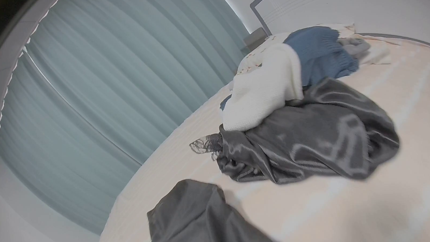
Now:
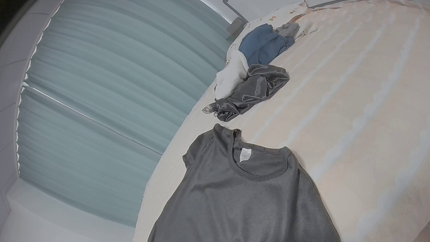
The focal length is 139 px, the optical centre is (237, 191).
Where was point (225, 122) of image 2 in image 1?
[235, 182]
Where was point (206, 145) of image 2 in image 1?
[187, 221]
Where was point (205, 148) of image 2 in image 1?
[185, 230]
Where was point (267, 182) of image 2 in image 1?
out of view
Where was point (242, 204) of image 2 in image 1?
out of view
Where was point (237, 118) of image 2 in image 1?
[265, 189]
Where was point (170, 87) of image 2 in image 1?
[166, 90]
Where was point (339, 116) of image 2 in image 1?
out of view
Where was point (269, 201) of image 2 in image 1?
out of view
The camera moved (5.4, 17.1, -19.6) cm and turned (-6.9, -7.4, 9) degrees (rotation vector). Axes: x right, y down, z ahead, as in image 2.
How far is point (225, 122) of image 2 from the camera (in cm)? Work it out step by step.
Match in image 1: (235, 182)
Lens distortion: too large to triangulate
Depth by eye ≈ 40.3 cm
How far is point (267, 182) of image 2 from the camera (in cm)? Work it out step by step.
Match in image 1: out of view, so can't triangulate
Depth by eye ≈ 19.2 cm
